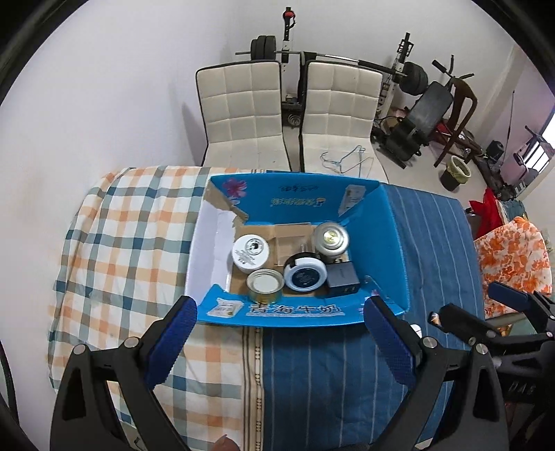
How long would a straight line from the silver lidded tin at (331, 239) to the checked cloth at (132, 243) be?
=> around 0.456 meters
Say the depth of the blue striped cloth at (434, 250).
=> around 0.435 meters
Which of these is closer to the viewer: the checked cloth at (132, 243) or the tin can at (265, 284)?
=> the tin can
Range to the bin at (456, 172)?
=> around 1.268 meters
